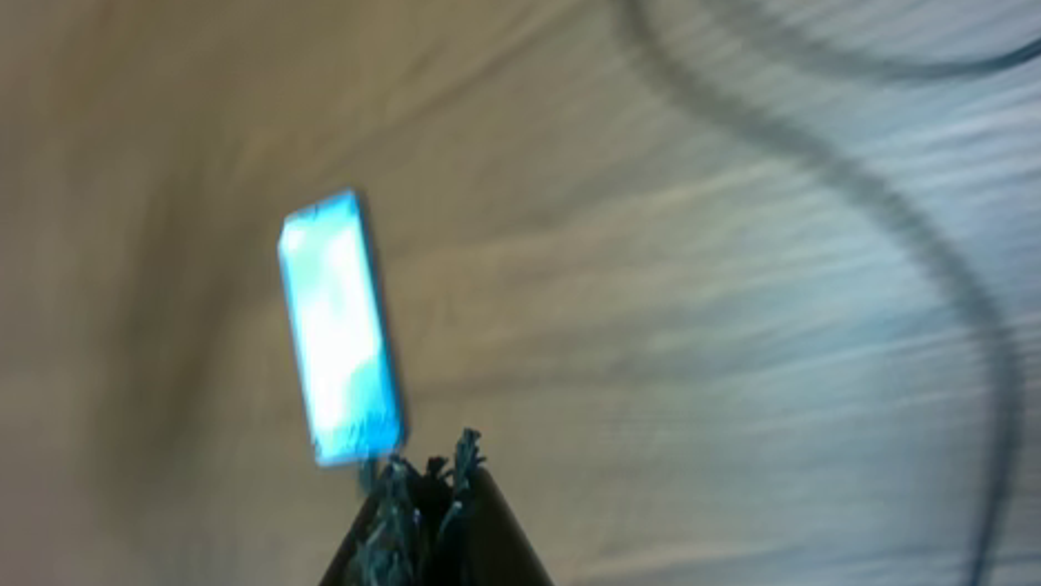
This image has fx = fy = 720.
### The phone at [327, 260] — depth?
18.5 in from the camera.

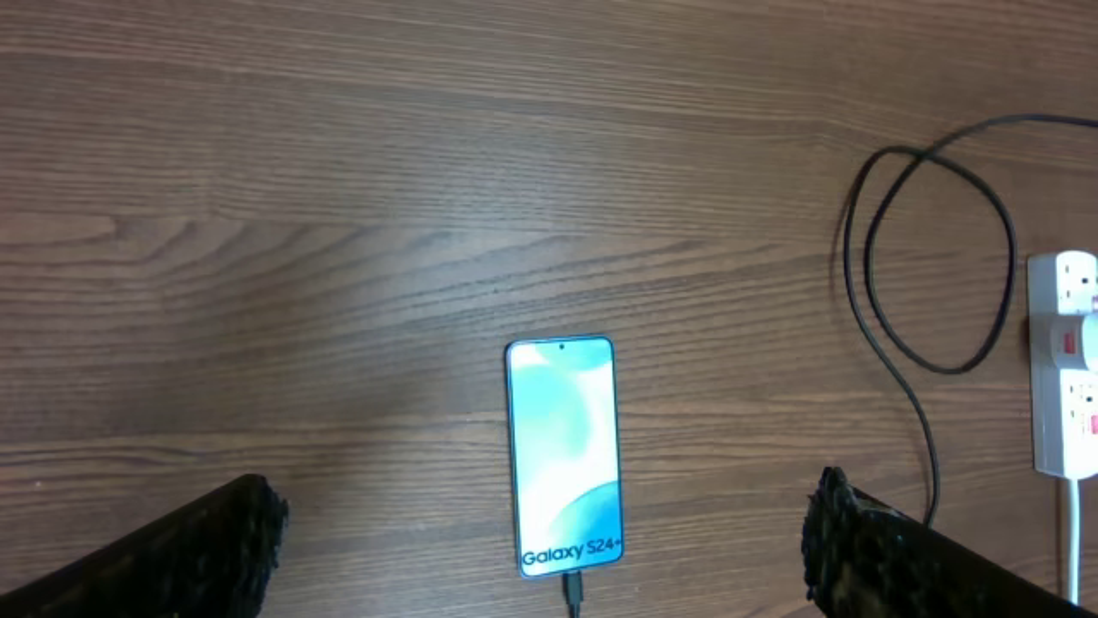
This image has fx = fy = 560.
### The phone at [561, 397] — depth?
14.8 in from the camera.

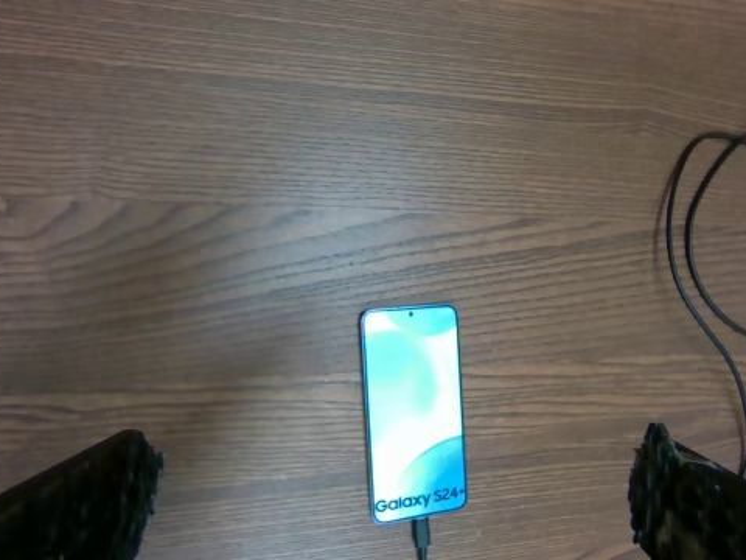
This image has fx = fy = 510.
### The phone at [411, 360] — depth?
14.8 in from the camera.

